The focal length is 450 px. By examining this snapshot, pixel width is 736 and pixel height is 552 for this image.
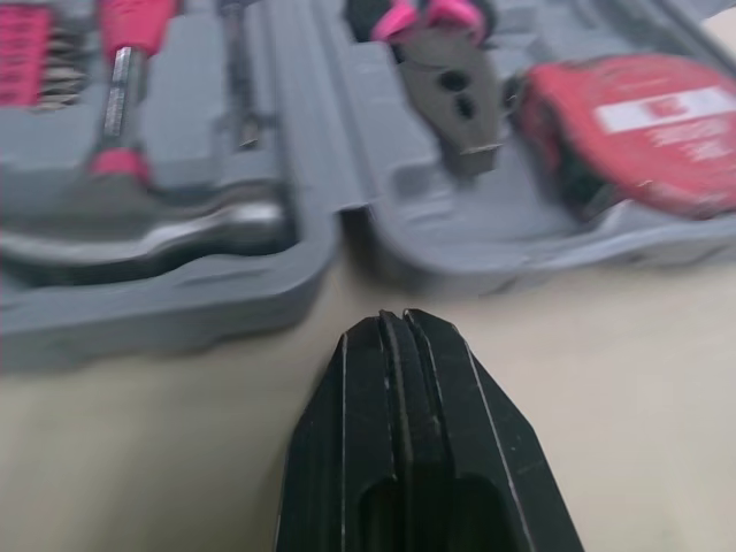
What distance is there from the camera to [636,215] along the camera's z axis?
105 mm

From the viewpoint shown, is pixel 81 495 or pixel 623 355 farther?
pixel 623 355

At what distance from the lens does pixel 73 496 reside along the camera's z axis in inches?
3.22

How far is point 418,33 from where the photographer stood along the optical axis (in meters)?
0.143

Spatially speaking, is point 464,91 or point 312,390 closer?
point 312,390

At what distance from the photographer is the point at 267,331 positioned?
9.8 centimetres

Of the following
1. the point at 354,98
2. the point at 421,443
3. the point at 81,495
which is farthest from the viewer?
the point at 354,98

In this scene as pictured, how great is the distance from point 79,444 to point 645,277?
0.130m

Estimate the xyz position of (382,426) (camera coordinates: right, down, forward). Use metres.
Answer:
(0.001, 0.020, 0.062)

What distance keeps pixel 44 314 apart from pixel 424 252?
0.075 metres

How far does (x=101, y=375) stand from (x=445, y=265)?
0.074 meters

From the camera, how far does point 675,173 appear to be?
0.105 meters

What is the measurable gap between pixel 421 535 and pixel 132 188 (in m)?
0.094

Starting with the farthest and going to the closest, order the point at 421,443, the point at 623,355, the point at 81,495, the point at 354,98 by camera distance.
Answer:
the point at 354,98 > the point at 623,355 > the point at 81,495 > the point at 421,443

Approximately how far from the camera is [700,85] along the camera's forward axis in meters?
0.122

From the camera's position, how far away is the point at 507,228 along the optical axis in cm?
11.1

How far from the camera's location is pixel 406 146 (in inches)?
4.43

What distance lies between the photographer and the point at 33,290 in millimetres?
91

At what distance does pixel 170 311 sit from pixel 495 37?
0.138 metres

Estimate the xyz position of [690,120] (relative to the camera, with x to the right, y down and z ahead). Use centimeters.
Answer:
(8.0, -3.9, 11.3)

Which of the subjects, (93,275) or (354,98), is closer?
(93,275)

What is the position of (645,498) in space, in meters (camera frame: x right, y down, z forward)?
(0.052, 0.042, 0.087)

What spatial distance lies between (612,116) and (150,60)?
0.417 ft
